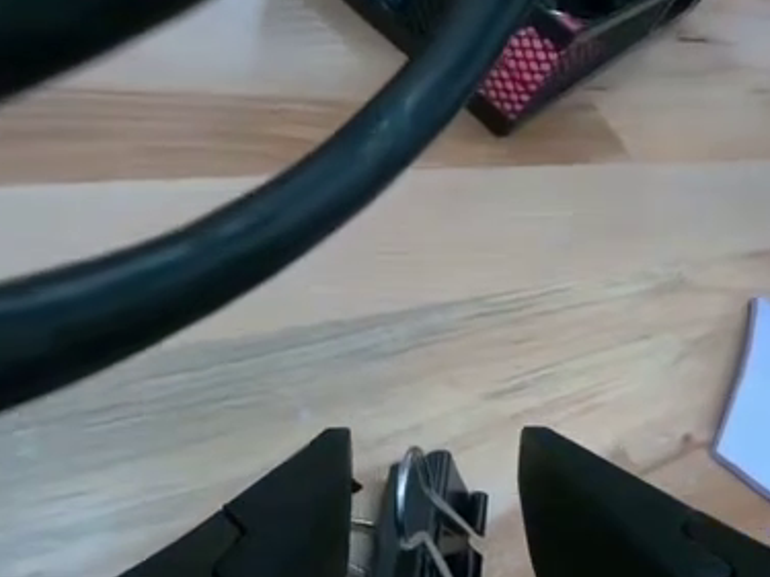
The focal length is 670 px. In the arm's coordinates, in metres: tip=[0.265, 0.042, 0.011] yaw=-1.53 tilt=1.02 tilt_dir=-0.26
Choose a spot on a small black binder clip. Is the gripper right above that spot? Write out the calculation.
Small black binder clip: at (417, 555)
Spot straight below the gripper: (412, 483)
Gap right in the image ≈ -0.001 m
Gap up in the image ≈ -0.013 m
Image right, in the arm's axes = (cos(yaw), sin(yaw)) = (cos(-1.53), sin(-1.53)) = (0.041, -0.999)
Image up, in the arm's axes = (-sin(yaw), cos(yaw)) = (0.999, 0.041)
Move = gap right × image right + gap up × image up = -0.001 × (0.041, -0.999) + (-0.013) × (0.999, 0.041) = (-0.013, 0.000) m
New position = tip + move = (0.265, 0.042) + (-0.013, 0.000) = (0.252, 0.042) m
Length of the move = √((-0.013)² + 0.000²) = 0.013 m
Lined up (within 0.02 m)? 0.013 < 0.02, so yes
